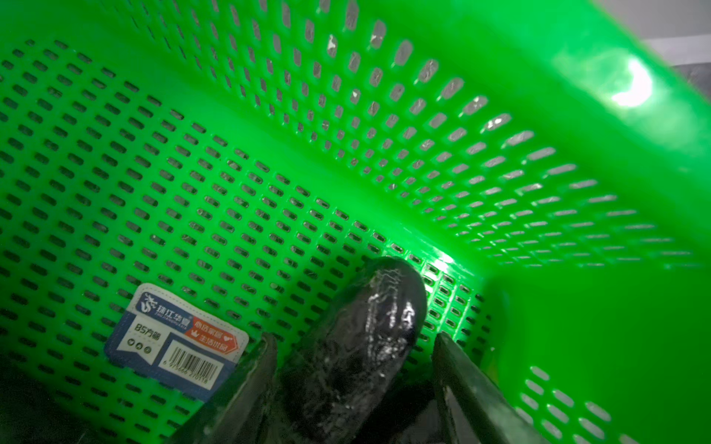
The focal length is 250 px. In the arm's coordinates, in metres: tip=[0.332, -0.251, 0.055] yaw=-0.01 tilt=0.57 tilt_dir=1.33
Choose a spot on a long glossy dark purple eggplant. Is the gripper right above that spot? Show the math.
Long glossy dark purple eggplant: pixel (344, 363)
Going straight down, the gripper lands at: (355, 352)
Error right in the image ~ -0.004 m
Error up in the image ~ -0.003 m
Image right, in the arm's axes = (cos(yaw), sin(yaw)) = (cos(-0.01), sin(-0.01)) = (1.000, -0.010)
Image up, in the arm's axes = (-sin(yaw), cos(yaw)) = (0.010, 1.000)
Move = error right * image right + error up * image up = -0.004 * (1.000, -0.010) + (-0.003) * (0.010, 1.000) = (-0.004, -0.003) m
Goal = tip + move = (0.332, -0.251) + (-0.004, -0.003) = (0.328, -0.254) m
Distance to move = sqrt((-0.004)**2 + (-0.003)**2) = 0.005 m
Lined up (within 0.02 m)? 0.005 < 0.02, so yes
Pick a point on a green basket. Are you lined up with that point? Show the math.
Green basket: pixel (233, 148)
Going straight down, the gripper lands at: (355, 352)
Error right in the image ~ -0.057 m
Error up in the image ~ 0.082 m
Image right, in the arm's axes = (cos(yaw), sin(yaw)) = (cos(-0.01), sin(-0.01)) = (1.000, -0.010)
Image up, in the arm's axes = (-sin(yaw), cos(yaw)) = (0.010, 1.000)
Move = error right * image right + error up * image up = -0.057 * (1.000, -0.010) + 0.082 * (0.010, 1.000) = (-0.056, 0.083) m
Goal = tip + move = (0.332, -0.251) + (-0.056, 0.083) = (0.276, -0.168) m
Distance to move = sqrt((-0.056)**2 + 0.083**2) = 0.100 m
Lined up (within 0.02 m)? 0.100 >= 0.02, so no
